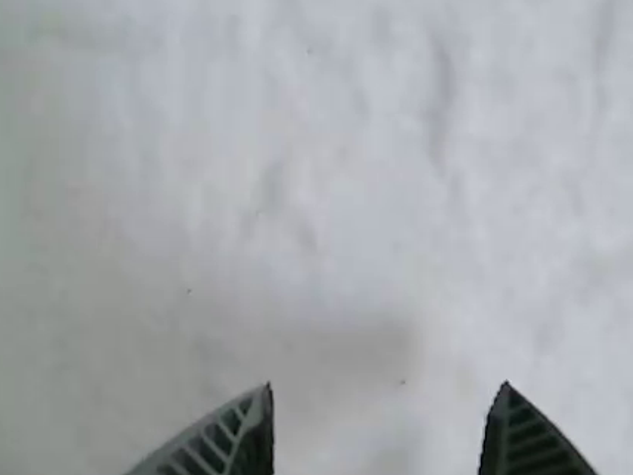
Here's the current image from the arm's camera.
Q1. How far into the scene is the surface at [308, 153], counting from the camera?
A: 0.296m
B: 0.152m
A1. B

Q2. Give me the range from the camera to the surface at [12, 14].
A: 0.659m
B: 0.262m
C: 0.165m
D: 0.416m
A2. C

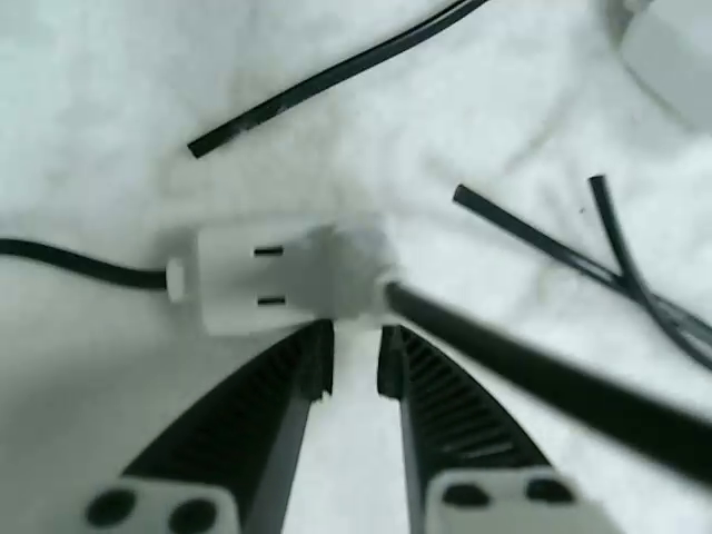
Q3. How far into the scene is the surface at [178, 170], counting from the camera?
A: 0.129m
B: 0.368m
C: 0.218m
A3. A

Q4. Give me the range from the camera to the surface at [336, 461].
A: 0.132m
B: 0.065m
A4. A

